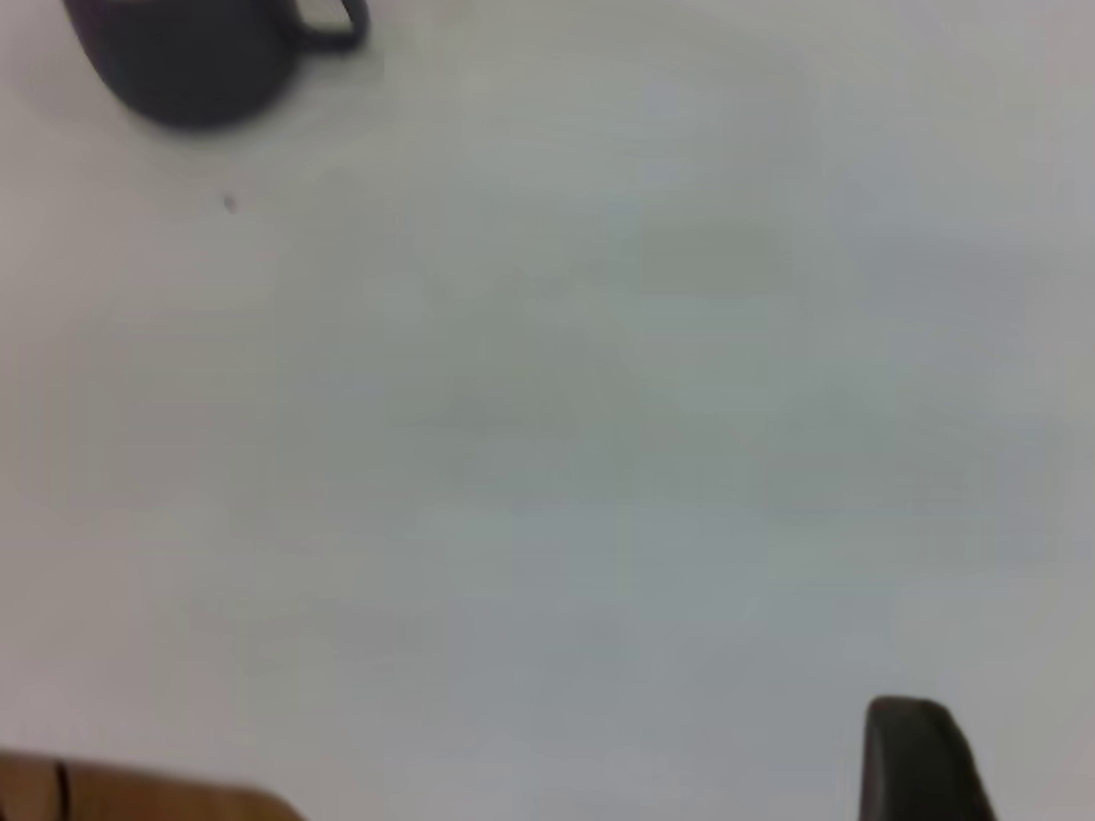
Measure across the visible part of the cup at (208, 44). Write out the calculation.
Physical size ≈ 12.6 cm
Edges: (81, 44), (365, 44)
Size in the image = 365 - 81 = 284 px
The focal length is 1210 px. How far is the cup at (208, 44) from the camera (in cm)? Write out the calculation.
Depth = focal length · physical size / size in the image = 1210 · 12.6 / 284 = 53.7 cm
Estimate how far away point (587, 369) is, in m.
0.525
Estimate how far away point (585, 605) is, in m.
0.485
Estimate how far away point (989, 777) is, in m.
0.458
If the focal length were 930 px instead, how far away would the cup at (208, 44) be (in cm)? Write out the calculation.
Depth = focal length · physical size / size in the image = 930 · 12.6 / 284 = 41.3 cm
